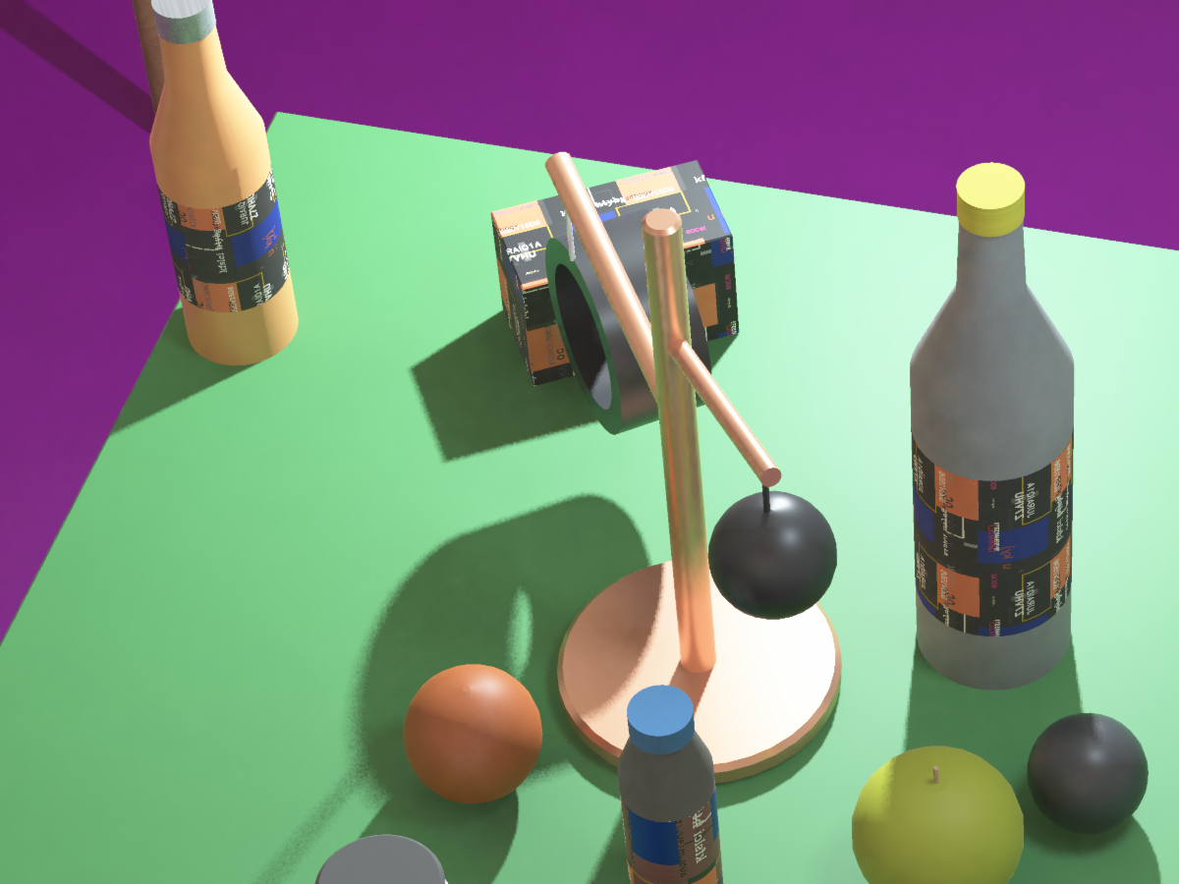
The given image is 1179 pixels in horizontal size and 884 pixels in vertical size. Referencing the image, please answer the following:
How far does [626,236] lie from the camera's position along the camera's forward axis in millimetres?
2058

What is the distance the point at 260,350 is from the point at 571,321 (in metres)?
0.204

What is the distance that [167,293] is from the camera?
321.8cm

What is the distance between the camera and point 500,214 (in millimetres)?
2203

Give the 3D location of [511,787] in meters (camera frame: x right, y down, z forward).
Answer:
(-0.037, 0.164, 1.999)

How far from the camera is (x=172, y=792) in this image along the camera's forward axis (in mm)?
2044

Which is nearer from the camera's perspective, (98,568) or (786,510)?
(786,510)

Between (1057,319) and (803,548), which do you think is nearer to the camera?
(803,548)

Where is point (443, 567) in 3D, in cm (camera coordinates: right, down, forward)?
(-7.4, 6.4, 213.2)

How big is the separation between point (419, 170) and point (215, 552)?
29.6 cm

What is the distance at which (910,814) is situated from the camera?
1.912 metres

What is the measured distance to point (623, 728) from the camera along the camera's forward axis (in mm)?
2032

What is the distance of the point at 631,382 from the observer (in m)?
2.044

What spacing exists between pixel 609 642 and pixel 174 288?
1.216 m

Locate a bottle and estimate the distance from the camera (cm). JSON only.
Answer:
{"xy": [218, 196], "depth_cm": 215.5}

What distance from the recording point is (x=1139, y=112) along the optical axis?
3277mm

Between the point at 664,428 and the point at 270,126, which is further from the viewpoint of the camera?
the point at 270,126

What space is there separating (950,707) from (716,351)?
0.902 feet
